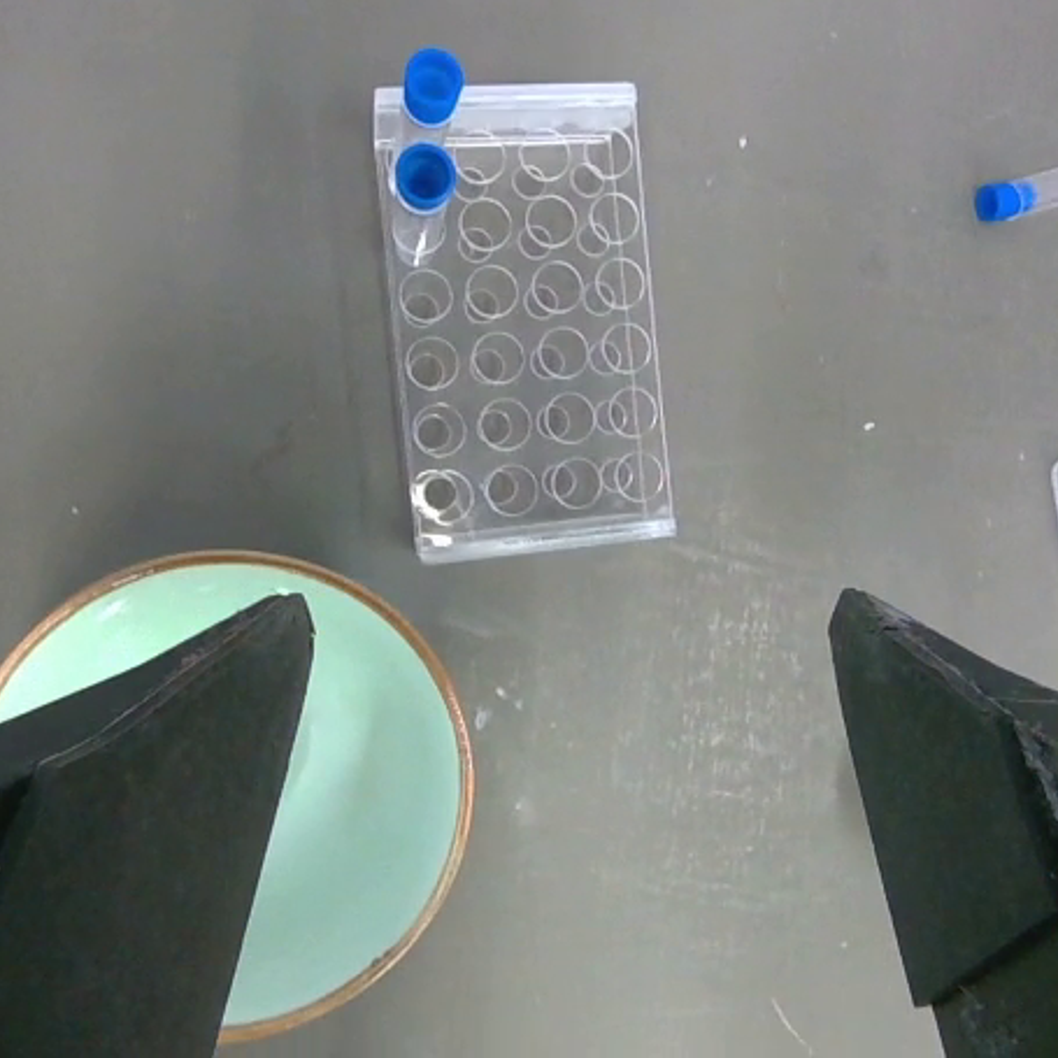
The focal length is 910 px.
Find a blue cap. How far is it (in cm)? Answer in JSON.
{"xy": [433, 75], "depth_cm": 20.0}
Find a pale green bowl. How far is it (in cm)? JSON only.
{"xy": [375, 803], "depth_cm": 25.8}
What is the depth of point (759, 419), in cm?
31.1
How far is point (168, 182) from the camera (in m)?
0.27
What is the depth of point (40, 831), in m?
0.08
